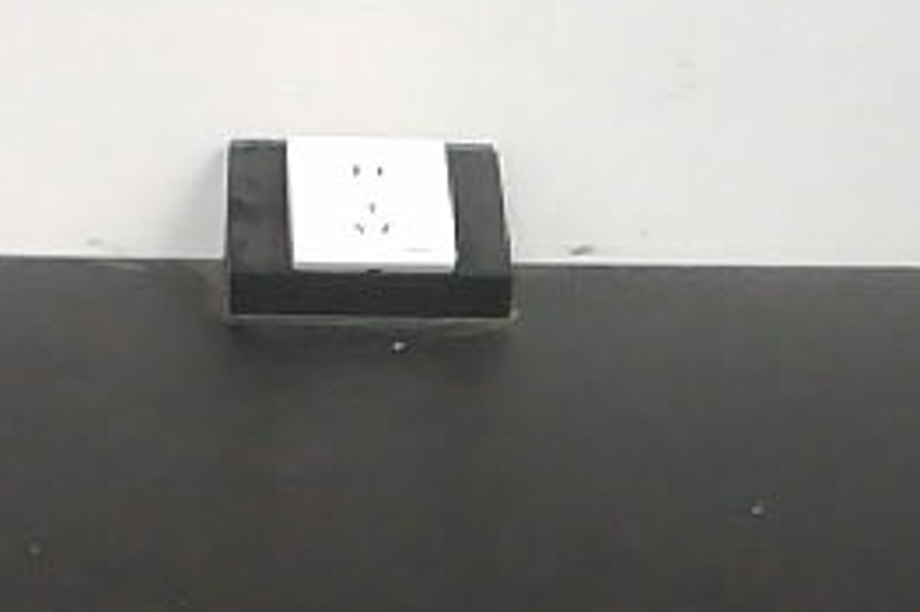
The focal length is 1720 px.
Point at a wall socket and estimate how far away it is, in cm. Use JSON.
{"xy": [372, 204], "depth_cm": 88.8}
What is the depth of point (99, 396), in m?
0.78
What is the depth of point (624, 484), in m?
0.72
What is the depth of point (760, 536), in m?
0.68
